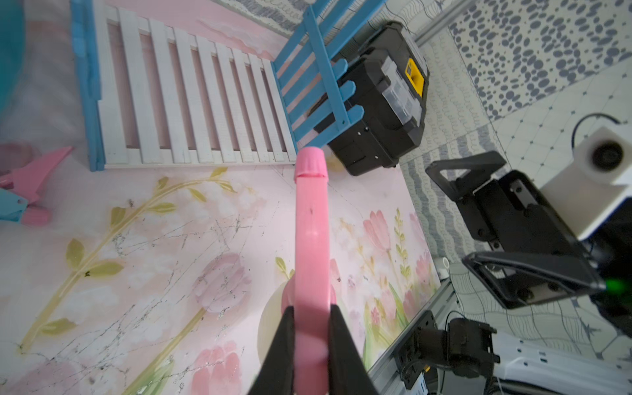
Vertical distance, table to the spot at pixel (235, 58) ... 0.7 inches
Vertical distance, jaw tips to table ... 9.1 inches
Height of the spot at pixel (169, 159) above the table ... 0.7 inches
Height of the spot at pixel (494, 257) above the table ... 10.6 inches
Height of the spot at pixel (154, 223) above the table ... 0.0 inches
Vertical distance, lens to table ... 12.3 inches
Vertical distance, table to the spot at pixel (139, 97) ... 0.8 inches
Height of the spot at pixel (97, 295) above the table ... 0.0 inches
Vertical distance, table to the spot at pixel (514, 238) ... 10.8 inches
